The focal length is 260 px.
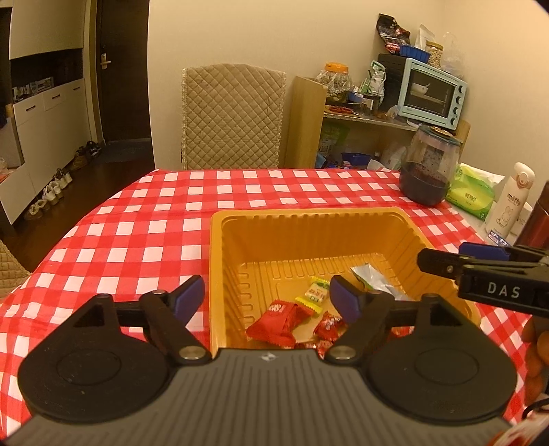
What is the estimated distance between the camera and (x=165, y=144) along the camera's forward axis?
1.24 m

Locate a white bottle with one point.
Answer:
(511, 202)

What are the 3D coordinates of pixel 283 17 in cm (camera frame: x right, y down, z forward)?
(7.5, -95.2, 94.7)

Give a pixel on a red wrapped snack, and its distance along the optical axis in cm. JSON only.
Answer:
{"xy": [278, 321], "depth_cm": 22.9}

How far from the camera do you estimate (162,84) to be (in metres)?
1.05

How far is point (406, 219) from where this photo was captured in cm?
32.5

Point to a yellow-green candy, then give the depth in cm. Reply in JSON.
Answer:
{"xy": [316, 293], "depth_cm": 27.8}

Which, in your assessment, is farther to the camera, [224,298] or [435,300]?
[224,298]

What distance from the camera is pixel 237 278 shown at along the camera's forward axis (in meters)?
0.30

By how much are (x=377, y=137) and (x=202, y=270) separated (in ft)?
4.42

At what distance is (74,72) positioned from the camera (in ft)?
5.85

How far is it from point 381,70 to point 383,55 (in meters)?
0.12

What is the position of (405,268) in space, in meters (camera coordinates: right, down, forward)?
(0.188, 0.070, 0.308)

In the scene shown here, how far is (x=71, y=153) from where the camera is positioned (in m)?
1.97

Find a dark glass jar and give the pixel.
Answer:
(429, 168)

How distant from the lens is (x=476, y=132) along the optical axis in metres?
0.95

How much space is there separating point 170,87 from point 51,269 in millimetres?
1085

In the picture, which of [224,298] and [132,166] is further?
[132,166]

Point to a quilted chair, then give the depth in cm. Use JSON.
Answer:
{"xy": [233, 117], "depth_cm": 99.8}

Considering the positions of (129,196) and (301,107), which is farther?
(301,107)

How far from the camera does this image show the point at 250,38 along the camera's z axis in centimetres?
99.2

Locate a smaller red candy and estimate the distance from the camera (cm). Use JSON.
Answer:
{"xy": [328, 328], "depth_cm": 23.7}

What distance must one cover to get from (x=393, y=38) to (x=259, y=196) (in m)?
1.24
